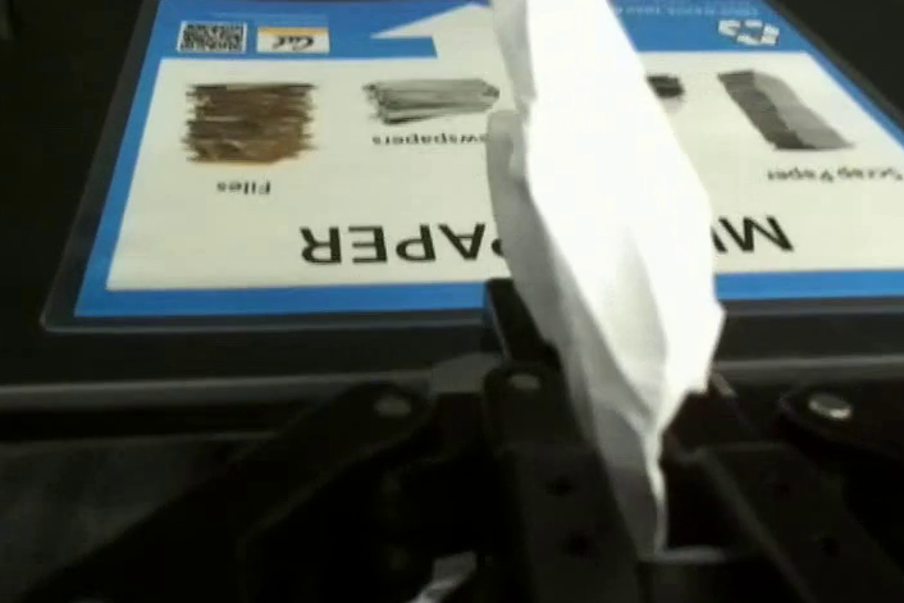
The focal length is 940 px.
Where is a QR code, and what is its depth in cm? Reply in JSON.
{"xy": [213, 35], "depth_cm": 40.0}
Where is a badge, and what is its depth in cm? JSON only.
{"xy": [293, 40], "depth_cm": 39.7}
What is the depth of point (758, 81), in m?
0.38
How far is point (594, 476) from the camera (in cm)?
9.6
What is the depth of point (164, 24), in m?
0.41
